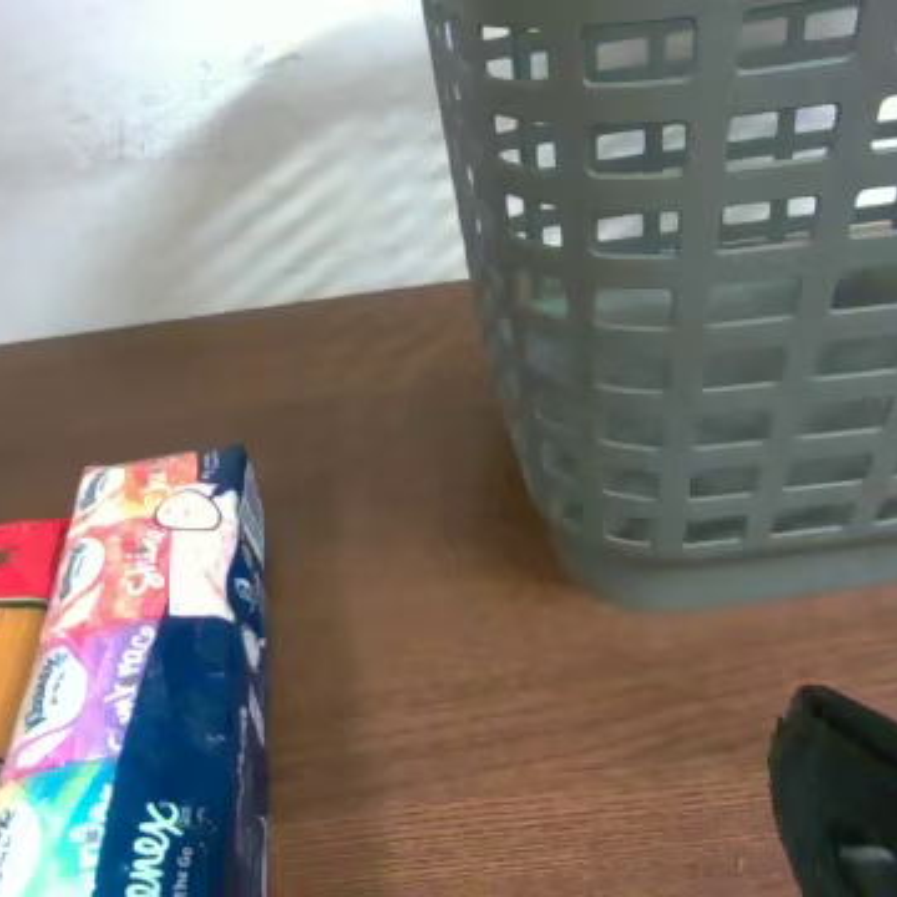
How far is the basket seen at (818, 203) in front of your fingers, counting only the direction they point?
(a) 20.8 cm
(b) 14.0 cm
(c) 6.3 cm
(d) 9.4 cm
b
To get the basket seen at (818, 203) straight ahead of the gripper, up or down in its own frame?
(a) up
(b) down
a
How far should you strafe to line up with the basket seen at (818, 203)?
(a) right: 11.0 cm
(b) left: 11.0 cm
a
